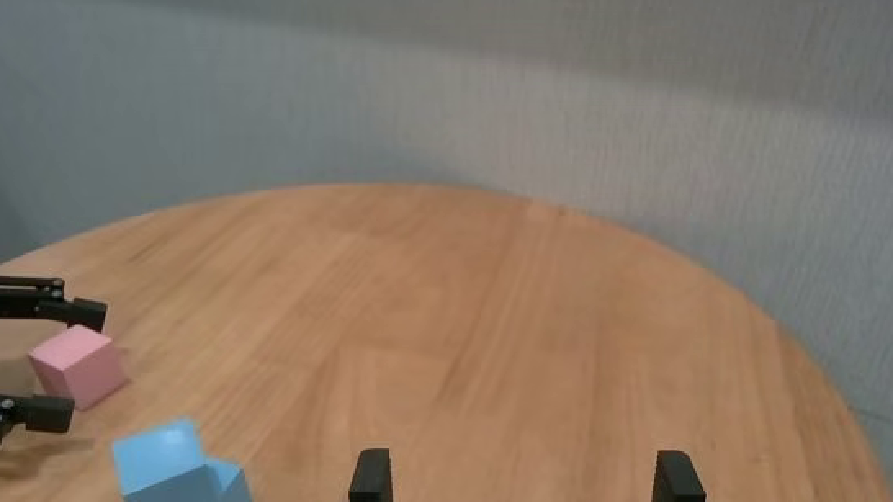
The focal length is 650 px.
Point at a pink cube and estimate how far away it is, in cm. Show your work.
Location: (76, 363)
Edges: (43, 387), (115, 348)
Apparent size = sqrt((115 - 43)^2 + (387 - 348)^2) = 82 px
Physical size ≈ 4.2 cm
Distance from the camera = focal length * physical size / apparent size = 650 * 4.2 / 82 = 33.3 cm
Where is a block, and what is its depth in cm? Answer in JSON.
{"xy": [170, 486], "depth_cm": 24.0}
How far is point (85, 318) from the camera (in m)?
0.370
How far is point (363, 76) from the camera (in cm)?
61.4
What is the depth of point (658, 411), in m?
0.358
